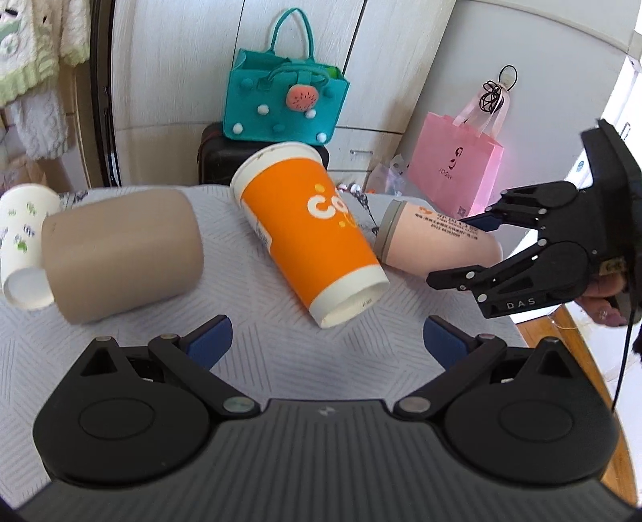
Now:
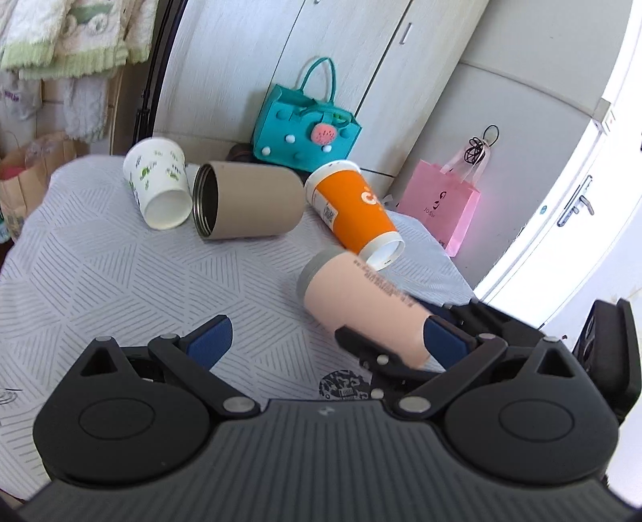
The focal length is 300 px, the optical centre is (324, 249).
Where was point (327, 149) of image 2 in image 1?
[311, 114]
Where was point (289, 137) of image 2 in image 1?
[261, 108]
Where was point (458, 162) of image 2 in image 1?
[472, 112]
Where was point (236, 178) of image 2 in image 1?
[69, 242]
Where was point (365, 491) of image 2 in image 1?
on the gripper
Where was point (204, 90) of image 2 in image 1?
[160, 74]
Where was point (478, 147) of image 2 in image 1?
[494, 92]
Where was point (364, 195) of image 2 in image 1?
[314, 202]
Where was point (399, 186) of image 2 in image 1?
[408, 144]
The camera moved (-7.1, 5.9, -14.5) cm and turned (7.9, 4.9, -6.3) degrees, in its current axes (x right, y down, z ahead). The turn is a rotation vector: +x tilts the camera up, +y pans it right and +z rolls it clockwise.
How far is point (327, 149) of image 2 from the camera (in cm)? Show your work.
In image 1: (311, 114)
Lens distortion: too large to triangulate
Depth by eye ≈ 86.4 cm
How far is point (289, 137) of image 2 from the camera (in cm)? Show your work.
In image 1: (261, 108)
Lens distortion: too large to triangulate
Depth by eye ≈ 80.3 cm
